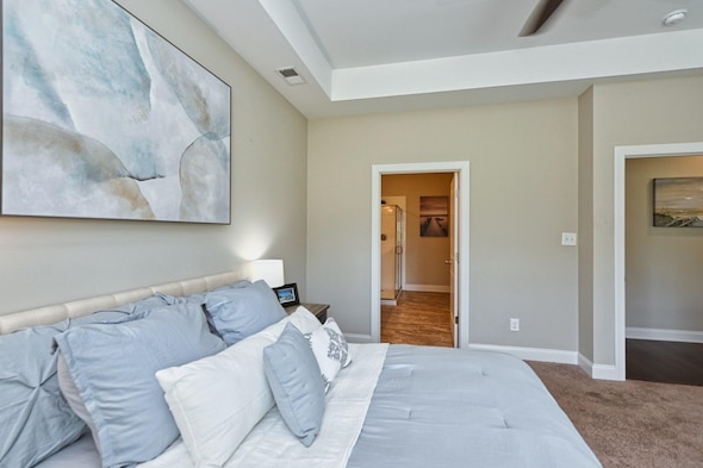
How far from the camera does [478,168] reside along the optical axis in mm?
3340

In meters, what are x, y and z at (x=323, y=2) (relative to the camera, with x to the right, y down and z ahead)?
(-0.19, -1.60, 2.24)

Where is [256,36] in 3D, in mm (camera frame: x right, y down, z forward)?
(-628, -1320, 2174)

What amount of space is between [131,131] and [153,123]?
5.4 inches

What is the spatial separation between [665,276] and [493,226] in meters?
2.31

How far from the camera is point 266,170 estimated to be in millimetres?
2828

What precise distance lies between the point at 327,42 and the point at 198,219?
1850mm

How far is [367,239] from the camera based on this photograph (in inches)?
143

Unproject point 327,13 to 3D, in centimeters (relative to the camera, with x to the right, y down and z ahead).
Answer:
(-17, -160, 235)

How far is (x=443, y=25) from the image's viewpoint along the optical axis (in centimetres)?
248

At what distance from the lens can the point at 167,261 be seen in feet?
5.86

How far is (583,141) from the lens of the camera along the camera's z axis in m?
3.03

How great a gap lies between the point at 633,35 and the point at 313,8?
2555mm

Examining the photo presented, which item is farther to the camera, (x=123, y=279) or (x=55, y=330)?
(x=123, y=279)

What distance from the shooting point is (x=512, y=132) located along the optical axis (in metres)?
3.25

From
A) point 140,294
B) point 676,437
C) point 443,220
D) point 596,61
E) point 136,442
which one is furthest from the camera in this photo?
point 443,220

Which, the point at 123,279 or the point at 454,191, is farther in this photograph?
the point at 454,191

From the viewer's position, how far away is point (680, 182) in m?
3.66

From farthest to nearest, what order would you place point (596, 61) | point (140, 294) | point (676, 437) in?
point (596, 61)
point (676, 437)
point (140, 294)

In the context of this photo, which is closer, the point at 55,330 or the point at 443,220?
the point at 55,330

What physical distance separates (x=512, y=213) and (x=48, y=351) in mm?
3462

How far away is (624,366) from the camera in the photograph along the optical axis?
2.83m

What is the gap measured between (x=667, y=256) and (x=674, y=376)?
1572 mm
